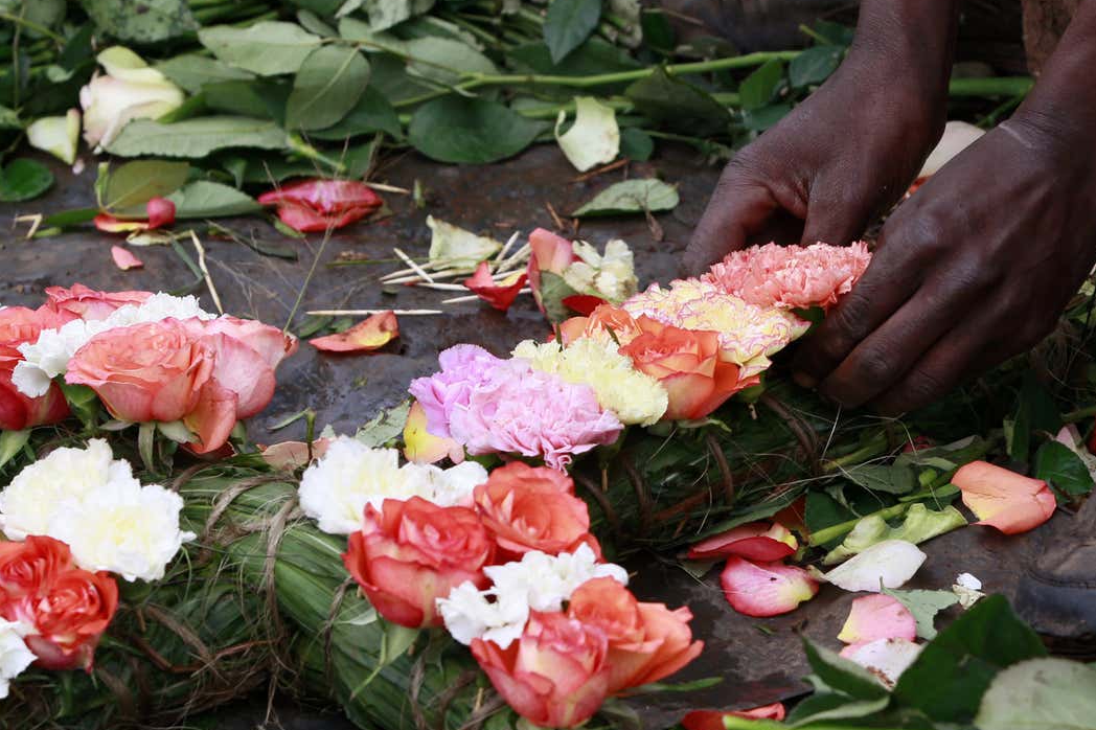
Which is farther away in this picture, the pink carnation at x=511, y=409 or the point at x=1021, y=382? the point at x=1021, y=382
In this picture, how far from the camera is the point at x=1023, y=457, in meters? 0.938m
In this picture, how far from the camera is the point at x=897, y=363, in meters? 0.883m
